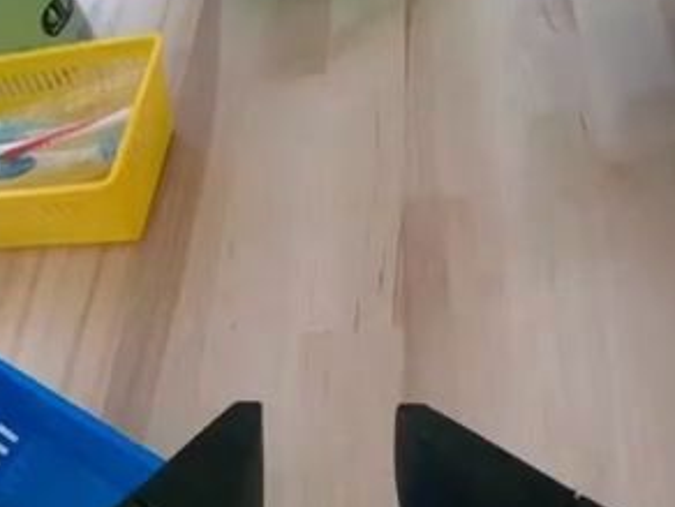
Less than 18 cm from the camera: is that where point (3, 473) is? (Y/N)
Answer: N.
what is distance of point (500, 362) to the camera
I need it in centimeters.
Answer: 31.3 cm.
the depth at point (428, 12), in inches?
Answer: 18.2 in.
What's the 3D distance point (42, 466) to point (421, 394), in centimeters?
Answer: 17.1 cm.
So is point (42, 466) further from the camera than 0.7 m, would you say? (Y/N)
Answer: N.
